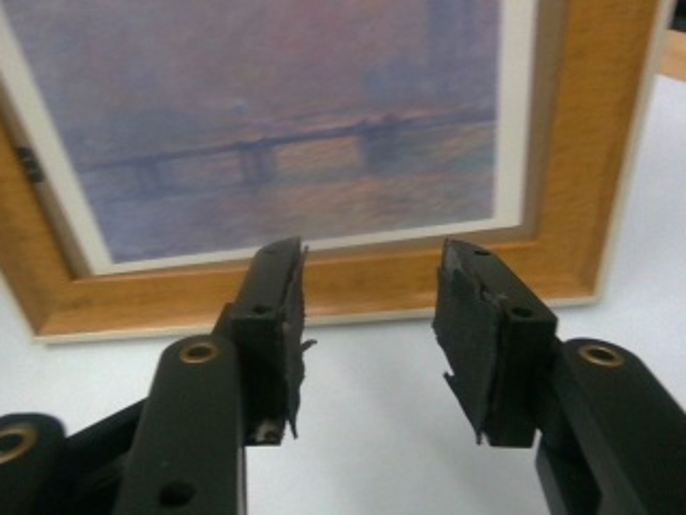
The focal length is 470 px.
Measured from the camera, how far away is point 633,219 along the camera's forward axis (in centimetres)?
23.0

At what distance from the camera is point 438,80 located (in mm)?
151

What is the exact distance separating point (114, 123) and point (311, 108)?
0.227 feet

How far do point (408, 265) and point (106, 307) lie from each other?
0.134m

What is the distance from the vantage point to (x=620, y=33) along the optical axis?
0.473 feet

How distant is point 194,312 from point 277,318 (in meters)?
0.138

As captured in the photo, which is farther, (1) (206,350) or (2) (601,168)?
(2) (601,168)

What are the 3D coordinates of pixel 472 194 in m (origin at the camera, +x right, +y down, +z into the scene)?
(0.048, -0.023, 0.173)

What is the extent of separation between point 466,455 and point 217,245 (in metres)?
0.123

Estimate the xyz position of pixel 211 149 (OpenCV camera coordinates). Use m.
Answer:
(-0.047, -0.038, 0.163)

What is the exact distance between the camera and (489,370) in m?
0.079

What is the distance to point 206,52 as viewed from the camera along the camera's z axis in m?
0.146

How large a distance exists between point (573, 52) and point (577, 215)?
0.059 metres

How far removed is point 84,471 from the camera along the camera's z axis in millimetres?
60

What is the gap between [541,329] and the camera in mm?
75

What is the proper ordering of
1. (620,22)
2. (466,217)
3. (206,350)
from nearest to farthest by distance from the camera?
(206,350)
(620,22)
(466,217)

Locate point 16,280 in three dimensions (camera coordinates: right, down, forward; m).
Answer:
(-0.138, 0.009, 0.189)

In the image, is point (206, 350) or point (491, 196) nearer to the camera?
point (206, 350)

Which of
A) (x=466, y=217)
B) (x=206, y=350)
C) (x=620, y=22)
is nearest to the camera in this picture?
(x=206, y=350)

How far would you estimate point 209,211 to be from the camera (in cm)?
17.7

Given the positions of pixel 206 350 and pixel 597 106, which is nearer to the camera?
pixel 206 350

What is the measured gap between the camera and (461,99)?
15.5 cm

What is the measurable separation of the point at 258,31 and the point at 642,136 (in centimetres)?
22.8
